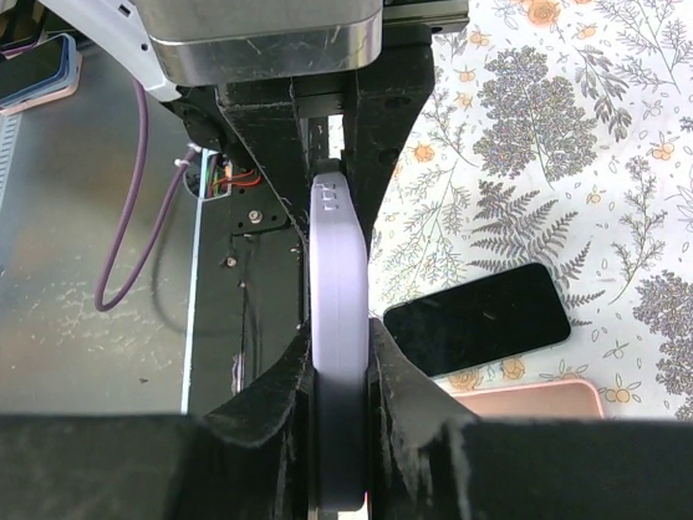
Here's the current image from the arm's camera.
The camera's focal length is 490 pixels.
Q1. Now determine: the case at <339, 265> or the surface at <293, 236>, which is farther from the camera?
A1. the surface at <293, 236>

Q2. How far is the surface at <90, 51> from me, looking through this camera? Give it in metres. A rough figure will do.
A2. approximately 0.73 metres

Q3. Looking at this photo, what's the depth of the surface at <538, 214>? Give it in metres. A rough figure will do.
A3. approximately 0.43 metres

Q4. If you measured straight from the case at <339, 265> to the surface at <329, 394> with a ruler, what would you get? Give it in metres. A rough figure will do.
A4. approximately 0.03 metres

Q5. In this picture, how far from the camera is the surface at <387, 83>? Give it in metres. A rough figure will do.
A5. approximately 0.13 metres

